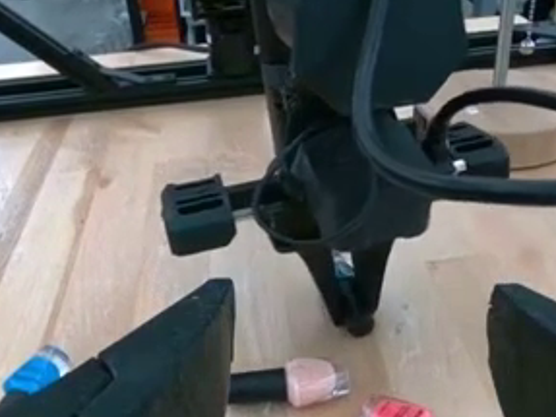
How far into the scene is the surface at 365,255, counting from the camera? 13.3 inches
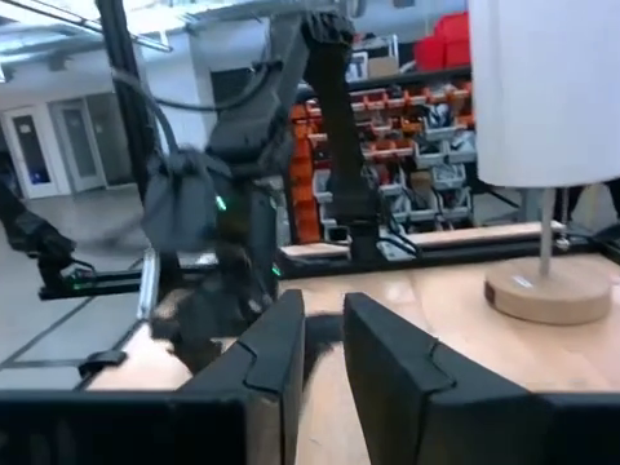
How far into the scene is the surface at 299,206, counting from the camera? 111.3 inches
